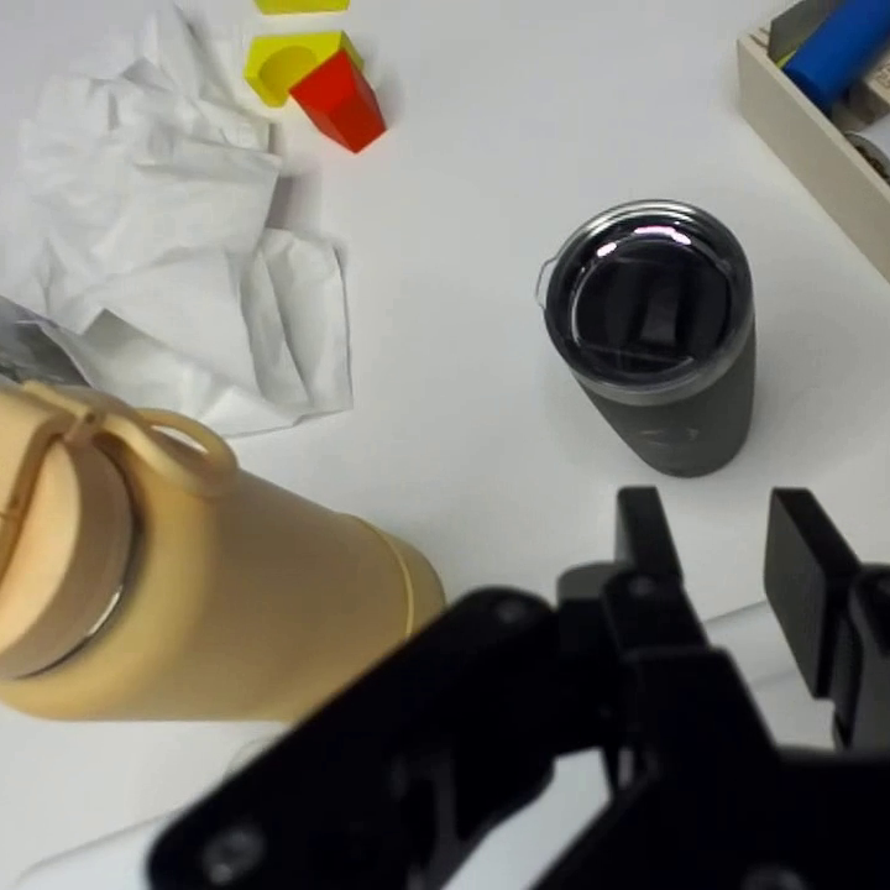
1. Give me the depth of the lid at (652, 292). I need it in mm.
315 mm or so.
2. Grasp planning: width of the lid at (652, 292) (mm)?
Around 70 mm across.
